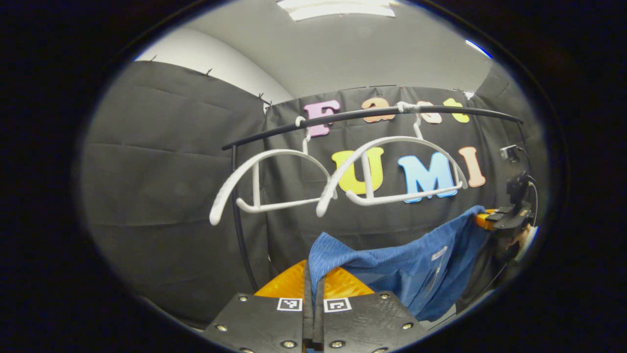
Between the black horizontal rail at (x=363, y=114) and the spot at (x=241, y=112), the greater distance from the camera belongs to the spot at (x=241, y=112).
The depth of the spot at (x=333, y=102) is 1.036 m.
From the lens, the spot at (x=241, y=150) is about 0.948 m away.
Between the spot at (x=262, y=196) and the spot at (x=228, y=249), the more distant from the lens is the spot at (x=262, y=196).
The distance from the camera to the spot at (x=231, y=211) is 0.813 m.
